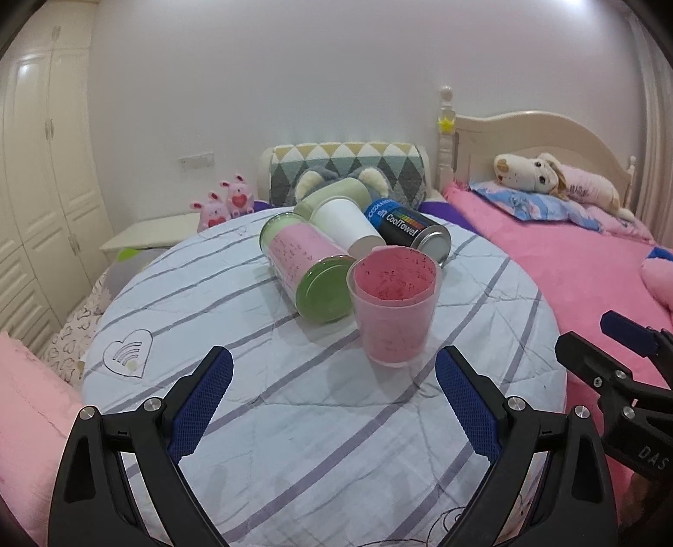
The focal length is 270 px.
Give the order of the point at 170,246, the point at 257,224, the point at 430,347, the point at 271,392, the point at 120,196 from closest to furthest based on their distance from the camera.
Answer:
the point at 271,392, the point at 430,347, the point at 257,224, the point at 170,246, the point at 120,196

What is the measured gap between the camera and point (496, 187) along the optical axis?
975 mm

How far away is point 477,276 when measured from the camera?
0.280 meters

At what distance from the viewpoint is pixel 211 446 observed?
0.415ft

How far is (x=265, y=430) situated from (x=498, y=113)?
1.515 meters

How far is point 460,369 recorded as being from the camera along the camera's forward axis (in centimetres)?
8.9

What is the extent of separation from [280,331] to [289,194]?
3.005ft

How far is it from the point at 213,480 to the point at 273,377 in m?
0.089

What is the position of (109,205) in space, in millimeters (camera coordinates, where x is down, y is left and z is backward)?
(-502, 1654, -1363)

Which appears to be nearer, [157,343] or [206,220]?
[157,343]

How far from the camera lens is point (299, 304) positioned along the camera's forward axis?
211 millimetres

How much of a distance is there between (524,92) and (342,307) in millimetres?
1540

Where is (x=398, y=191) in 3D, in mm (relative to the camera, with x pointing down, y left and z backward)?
(-335, -252, -1027)

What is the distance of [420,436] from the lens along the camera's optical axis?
13.4cm

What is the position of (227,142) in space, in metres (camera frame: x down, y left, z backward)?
(-0.682, 0.564, -1.174)

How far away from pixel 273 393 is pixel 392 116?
4.130 ft

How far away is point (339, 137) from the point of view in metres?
1.148

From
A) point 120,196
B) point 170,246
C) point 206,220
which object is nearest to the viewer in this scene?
point 206,220

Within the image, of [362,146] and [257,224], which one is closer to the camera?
[257,224]

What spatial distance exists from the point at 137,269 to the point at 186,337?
1.010m

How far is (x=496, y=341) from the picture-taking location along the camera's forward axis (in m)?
0.192

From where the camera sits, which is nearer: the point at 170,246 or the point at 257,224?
the point at 257,224

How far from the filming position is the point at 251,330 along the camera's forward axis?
22.4cm
